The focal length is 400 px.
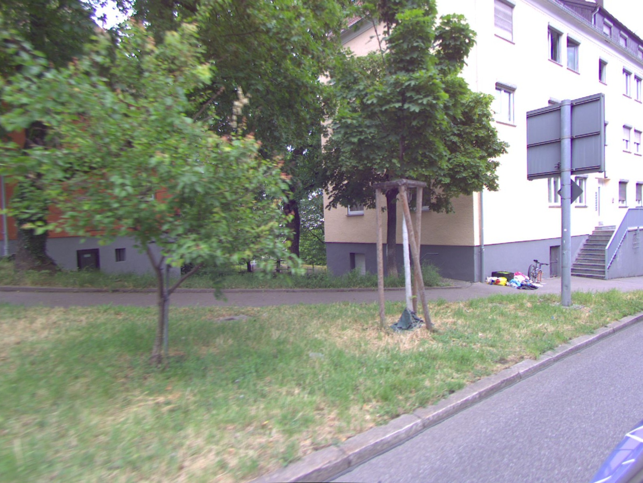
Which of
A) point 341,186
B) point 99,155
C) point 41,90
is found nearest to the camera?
point 41,90

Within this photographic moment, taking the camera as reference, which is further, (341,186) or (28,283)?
(341,186)

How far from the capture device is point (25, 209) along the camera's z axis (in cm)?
353

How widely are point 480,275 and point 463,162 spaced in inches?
184

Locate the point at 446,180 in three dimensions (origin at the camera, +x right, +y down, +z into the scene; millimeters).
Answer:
(2896, -1363, 9237)

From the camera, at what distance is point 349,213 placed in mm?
17471

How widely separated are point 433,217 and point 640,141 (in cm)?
1680

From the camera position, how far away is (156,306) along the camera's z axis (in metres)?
7.18

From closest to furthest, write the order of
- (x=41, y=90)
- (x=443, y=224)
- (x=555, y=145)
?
(x=41, y=90) → (x=555, y=145) → (x=443, y=224)

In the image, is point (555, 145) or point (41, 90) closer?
point (41, 90)

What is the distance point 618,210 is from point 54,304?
2335cm

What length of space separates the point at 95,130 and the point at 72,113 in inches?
8.4

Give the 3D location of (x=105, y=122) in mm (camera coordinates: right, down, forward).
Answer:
(-1774, -941, 3261)

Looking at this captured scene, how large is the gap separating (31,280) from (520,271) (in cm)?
1372

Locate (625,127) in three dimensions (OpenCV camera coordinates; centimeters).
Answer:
(1529, -550, 2012)

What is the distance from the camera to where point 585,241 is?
57.2 ft

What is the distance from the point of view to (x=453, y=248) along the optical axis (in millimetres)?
13256

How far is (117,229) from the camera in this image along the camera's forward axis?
339cm

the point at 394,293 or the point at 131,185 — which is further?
the point at 394,293

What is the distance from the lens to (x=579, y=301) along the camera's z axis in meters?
9.03

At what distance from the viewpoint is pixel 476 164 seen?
925 cm

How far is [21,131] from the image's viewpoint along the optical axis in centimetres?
310

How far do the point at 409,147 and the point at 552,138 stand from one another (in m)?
5.15
